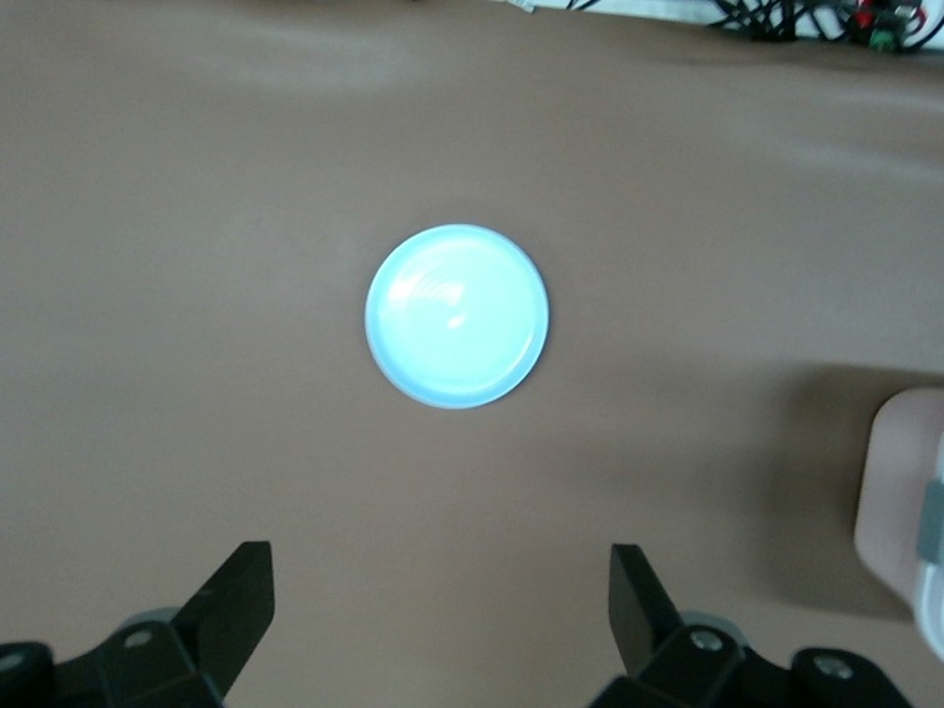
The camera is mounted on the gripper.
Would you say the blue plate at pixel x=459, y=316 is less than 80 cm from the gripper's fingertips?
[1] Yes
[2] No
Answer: 1
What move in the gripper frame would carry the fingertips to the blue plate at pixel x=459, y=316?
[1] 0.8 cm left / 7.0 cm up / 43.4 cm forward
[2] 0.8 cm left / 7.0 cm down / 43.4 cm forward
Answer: 1
